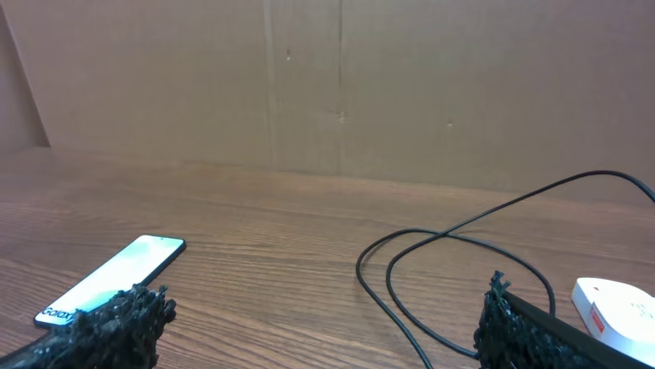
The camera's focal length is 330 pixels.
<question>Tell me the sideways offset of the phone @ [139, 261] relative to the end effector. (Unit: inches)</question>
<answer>9.2 in to the left or so.</answer>
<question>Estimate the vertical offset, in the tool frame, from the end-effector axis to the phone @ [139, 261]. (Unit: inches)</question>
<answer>Go 7.5 in down.</answer>
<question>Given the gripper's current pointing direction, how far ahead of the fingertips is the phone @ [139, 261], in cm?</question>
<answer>26.1 cm more.</answer>
